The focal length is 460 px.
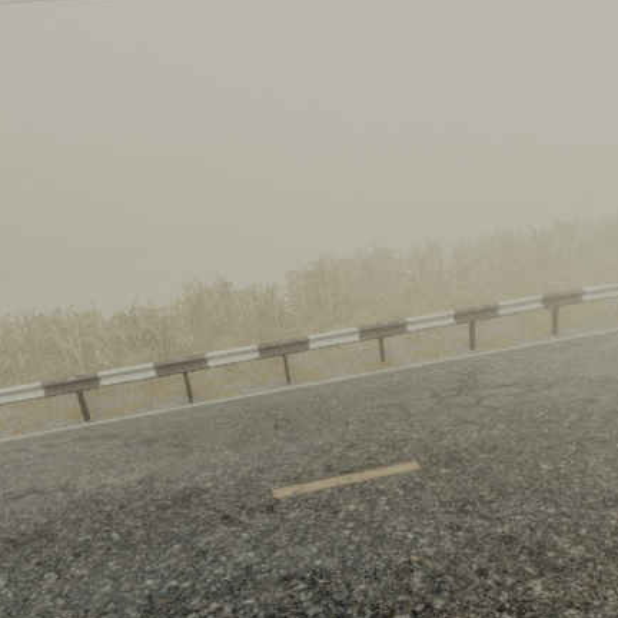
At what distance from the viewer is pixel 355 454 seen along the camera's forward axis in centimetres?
586

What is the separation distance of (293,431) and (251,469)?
1.10m

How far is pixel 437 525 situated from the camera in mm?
4347

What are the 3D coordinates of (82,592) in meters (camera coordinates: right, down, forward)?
(-2.12, 2.66, 4.15)

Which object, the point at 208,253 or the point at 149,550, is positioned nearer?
the point at 149,550

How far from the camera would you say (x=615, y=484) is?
4564 mm

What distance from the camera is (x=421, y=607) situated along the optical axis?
3499mm

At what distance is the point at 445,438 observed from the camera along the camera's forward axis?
5.92 m

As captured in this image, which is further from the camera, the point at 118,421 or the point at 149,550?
the point at 118,421

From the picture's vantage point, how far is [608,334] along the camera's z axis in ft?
30.3

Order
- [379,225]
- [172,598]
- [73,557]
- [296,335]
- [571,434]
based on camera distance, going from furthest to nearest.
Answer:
[379,225], [296,335], [571,434], [73,557], [172,598]

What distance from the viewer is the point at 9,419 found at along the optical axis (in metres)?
9.74

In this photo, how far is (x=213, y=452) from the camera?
647cm

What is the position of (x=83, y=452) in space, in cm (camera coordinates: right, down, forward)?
(-354, 229, 714)

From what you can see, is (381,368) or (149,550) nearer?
(149,550)

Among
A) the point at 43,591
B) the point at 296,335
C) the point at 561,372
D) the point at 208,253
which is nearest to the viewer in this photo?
the point at 43,591

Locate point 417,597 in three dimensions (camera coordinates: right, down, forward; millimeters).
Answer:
(889, 2380, 3593)

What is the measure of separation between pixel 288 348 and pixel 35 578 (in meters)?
5.51

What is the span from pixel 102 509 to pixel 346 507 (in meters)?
2.98
